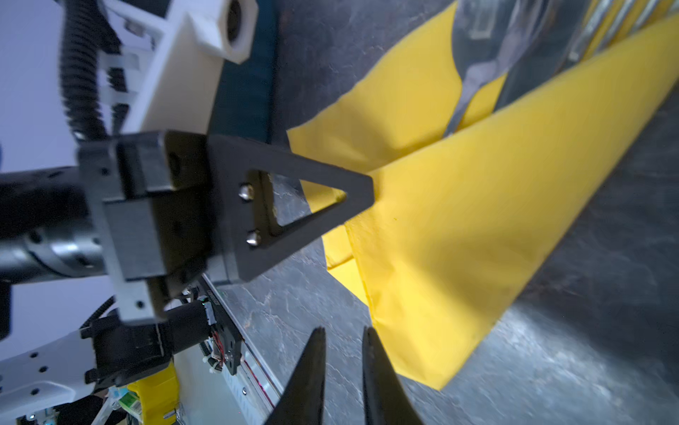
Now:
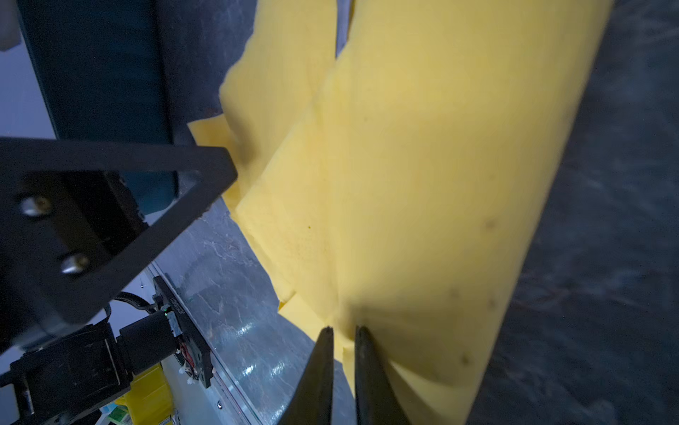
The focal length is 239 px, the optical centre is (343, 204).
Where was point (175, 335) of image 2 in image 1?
[210, 323]
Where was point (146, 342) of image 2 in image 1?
[187, 326]
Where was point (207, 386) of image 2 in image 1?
[233, 373]
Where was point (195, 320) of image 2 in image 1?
[230, 312]
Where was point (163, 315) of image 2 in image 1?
[201, 304]
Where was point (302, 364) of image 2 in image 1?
[346, 345]
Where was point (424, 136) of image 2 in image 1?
[468, 192]
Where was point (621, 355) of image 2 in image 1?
[571, 323]
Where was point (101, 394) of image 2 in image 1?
[151, 364]
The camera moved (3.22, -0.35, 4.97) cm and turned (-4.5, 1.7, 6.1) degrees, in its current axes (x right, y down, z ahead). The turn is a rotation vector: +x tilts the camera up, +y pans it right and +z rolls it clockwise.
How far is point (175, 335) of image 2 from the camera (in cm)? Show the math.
In image 1: (210, 323)
Lens distortion: small, but non-square pixels can throw off triangulation
Depth by eye ≈ 33.2 cm
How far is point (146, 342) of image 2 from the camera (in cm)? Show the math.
In image 1: (187, 326)
Lens distortion: small, but non-square pixels can throw off triangulation
Depth by eye ≈ 31.3 cm
